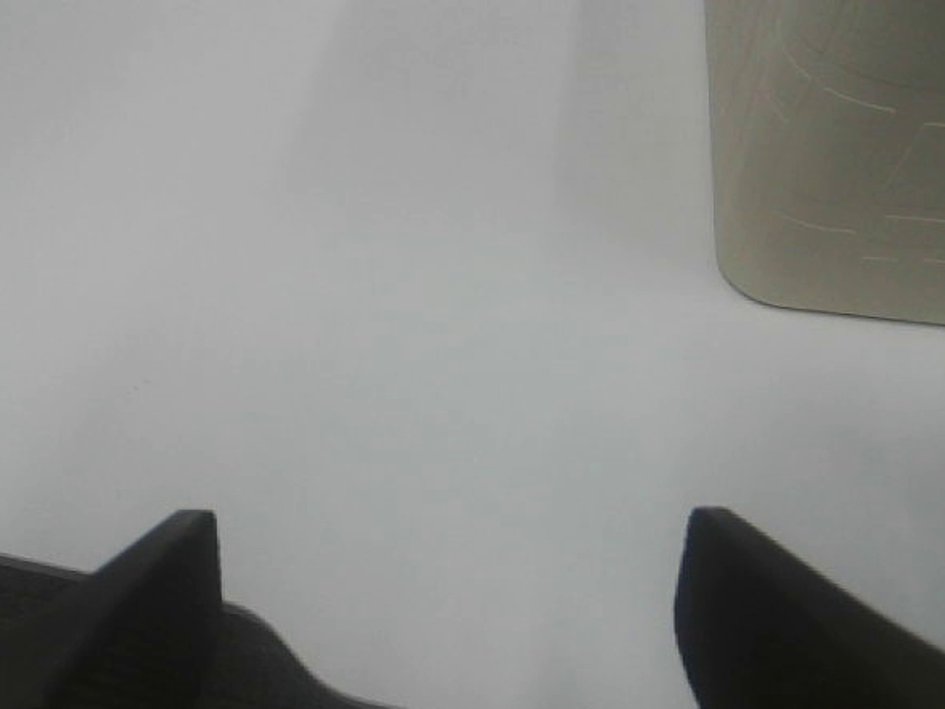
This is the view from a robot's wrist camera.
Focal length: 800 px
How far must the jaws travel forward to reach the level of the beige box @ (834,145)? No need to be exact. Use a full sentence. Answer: To be level with the beige box @ (834,145), the gripper must still advance 22 cm.
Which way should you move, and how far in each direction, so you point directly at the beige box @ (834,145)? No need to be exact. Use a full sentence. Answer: The in-plane displacement between the gripper axis and the beige box @ (834,145) amounts to 15 cm right and 4 cm up.
